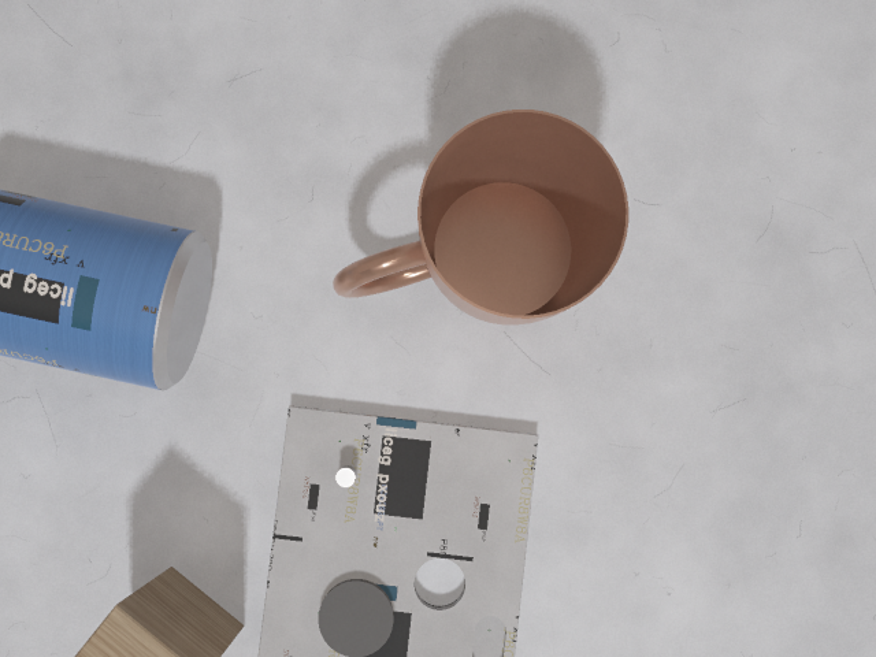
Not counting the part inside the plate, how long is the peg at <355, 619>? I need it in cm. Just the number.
0.6

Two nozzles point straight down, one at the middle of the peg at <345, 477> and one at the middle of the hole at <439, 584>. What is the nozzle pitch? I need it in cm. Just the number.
6.8

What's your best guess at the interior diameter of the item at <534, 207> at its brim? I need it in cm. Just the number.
8.0

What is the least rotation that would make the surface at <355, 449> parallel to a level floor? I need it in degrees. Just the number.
0

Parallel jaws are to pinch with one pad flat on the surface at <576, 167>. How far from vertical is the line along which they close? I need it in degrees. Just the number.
88

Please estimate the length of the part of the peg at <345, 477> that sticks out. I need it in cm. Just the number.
1.6

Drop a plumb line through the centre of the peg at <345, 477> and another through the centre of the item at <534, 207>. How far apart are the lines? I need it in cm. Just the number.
13.2

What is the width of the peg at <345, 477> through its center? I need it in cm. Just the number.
0.9

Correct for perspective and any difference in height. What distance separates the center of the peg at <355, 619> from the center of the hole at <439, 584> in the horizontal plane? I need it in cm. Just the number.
4.2

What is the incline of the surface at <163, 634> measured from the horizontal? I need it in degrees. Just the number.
89

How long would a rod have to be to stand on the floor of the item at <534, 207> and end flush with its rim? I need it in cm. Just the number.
10.7

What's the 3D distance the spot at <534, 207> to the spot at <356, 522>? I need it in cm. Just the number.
17.5

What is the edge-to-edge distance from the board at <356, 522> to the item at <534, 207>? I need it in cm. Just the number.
5.1

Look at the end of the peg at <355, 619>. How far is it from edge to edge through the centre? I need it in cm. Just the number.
3.5

